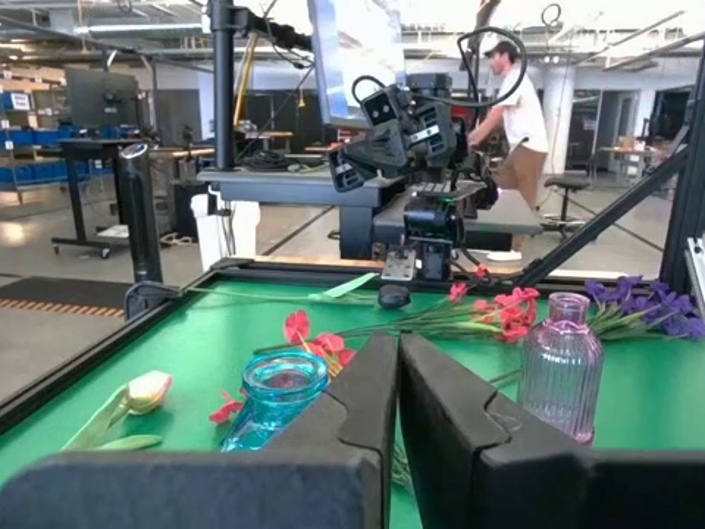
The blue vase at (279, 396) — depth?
25.1 cm
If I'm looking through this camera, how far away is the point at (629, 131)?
471.3 cm
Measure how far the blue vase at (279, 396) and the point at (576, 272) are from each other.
71.1 cm
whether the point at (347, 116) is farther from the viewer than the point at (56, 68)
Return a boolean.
false
